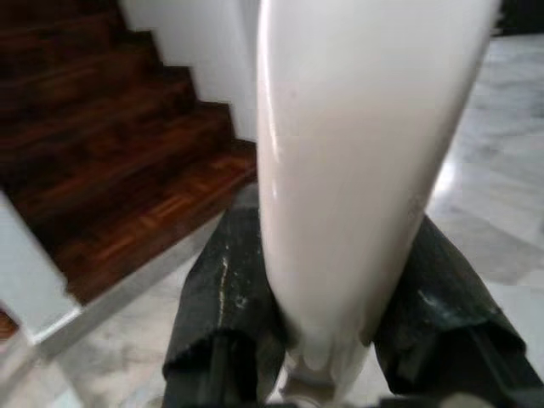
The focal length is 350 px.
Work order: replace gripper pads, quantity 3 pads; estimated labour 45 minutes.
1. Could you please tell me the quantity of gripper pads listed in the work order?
3 pads
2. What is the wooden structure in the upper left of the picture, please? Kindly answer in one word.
Stairs
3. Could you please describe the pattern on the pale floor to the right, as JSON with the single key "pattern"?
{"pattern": "marbled"}
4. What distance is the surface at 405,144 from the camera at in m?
0.068
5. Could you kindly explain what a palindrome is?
A palindrome is a word or phrase that reads the same forwards and backwards, such as "level".
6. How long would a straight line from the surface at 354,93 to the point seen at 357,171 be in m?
0.016
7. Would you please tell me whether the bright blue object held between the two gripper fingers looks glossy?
It's glossy, but whitish, not blue.
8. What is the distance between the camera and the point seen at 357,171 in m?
0.072
